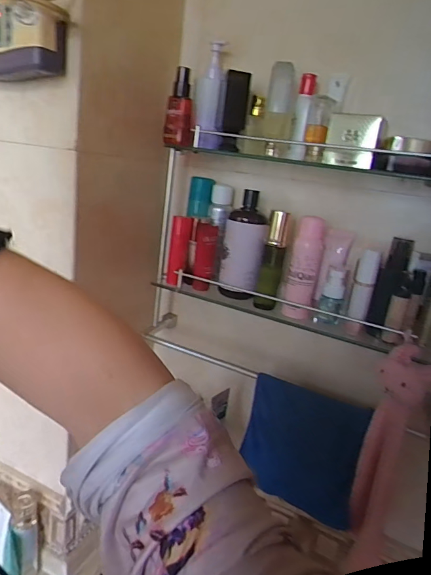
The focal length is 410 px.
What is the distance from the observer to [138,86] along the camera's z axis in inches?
25.18

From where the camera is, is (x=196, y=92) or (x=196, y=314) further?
(x=196, y=314)

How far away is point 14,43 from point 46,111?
0.292ft

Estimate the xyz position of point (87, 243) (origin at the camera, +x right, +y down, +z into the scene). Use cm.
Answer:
(-22.0, -7.6, 70.7)

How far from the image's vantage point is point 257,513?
24.7cm

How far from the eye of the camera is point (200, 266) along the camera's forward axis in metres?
0.721

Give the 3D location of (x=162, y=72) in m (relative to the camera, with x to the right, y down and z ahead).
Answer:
(-0.083, -0.340, 0.651)

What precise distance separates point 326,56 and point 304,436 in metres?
0.623

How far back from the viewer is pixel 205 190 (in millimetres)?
755

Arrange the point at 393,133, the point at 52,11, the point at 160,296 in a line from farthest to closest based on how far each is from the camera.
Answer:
the point at 160,296
the point at 393,133
the point at 52,11

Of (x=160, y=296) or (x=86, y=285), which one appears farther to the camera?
(x=160, y=296)

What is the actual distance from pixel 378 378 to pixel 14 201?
0.621 metres

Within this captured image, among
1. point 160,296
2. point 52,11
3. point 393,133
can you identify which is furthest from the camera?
point 160,296

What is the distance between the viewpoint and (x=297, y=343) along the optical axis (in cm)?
67.4

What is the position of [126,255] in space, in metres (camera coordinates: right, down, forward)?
(-0.159, -0.057, 0.739)

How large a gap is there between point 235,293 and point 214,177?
0.231 m

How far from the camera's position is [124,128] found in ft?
2.160

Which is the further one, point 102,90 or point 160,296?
point 160,296

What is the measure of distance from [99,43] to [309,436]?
67.6 cm

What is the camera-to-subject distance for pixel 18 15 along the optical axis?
517 mm

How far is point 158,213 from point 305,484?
21.42 inches

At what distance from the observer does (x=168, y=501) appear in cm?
22.7

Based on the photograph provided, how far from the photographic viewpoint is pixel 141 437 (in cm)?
24.8
